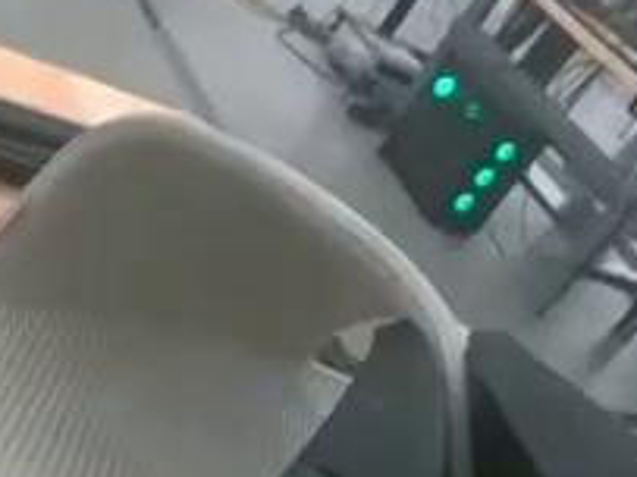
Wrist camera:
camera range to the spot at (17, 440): 14 cm
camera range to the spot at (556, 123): 363 cm
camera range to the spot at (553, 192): 381 cm
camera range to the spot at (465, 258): 361 cm
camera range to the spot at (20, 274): 15 cm
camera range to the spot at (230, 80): 356 cm
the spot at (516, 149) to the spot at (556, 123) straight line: 17 cm
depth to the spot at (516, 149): 363 cm
